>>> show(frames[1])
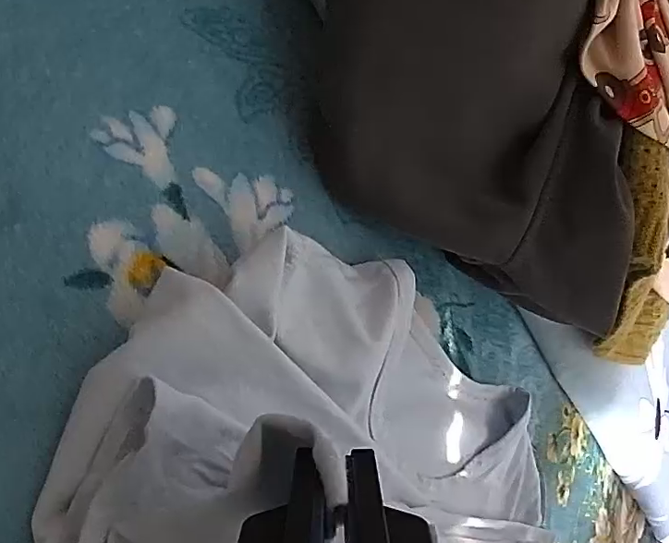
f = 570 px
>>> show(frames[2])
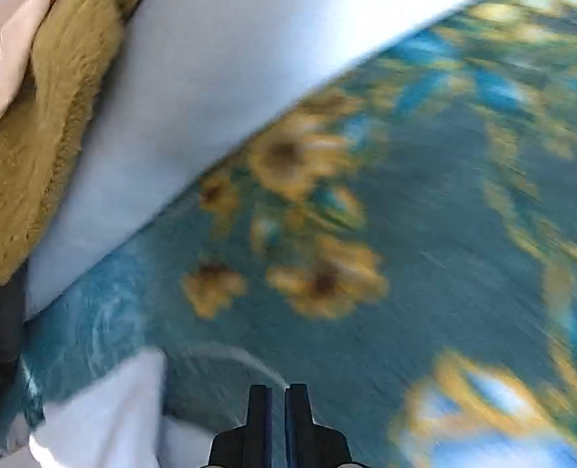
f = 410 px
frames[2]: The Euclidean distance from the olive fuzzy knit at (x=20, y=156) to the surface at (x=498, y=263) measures 23.9 cm.
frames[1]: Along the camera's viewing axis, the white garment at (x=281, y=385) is 19.3 cm out.
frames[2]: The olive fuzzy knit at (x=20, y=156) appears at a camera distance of 19.4 cm.
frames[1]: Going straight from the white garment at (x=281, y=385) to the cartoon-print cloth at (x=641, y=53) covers 27.7 cm.
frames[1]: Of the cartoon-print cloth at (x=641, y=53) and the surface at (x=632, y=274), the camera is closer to the cartoon-print cloth at (x=641, y=53).
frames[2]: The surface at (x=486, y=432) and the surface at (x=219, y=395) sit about 11.1 cm from each other.
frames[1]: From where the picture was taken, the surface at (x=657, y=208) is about 30.8 cm away.
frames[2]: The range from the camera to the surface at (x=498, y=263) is 12.2 cm.
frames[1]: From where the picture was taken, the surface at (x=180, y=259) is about 20.3 cm away.
